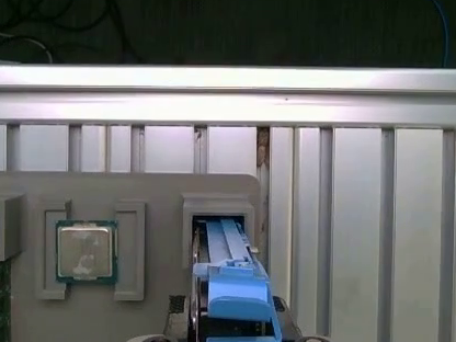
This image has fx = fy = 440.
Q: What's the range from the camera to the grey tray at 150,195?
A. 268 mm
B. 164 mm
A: A.
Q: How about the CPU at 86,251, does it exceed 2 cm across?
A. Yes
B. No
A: A.
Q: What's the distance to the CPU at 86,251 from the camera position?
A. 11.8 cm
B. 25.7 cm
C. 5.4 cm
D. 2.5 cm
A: B.
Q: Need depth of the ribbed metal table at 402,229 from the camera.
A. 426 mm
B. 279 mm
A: B.
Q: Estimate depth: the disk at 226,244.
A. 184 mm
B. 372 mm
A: A.
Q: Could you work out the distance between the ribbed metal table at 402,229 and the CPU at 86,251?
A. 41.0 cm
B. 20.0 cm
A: B.
